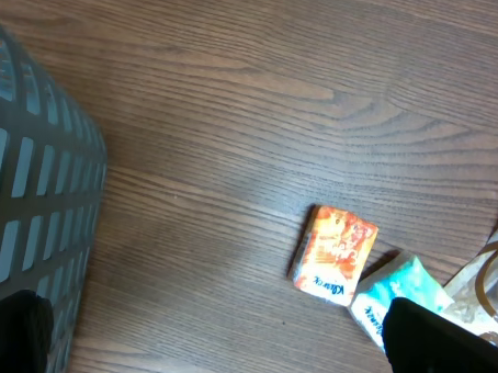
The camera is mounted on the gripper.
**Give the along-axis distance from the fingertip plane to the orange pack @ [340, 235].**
18.5 cm

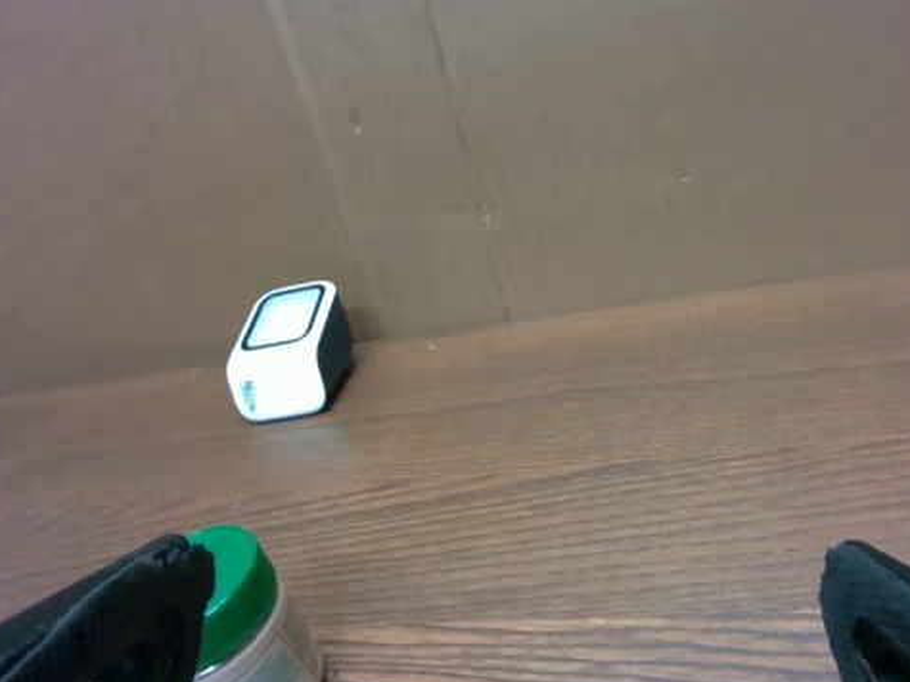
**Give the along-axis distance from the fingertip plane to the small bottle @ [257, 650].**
10.7 cm

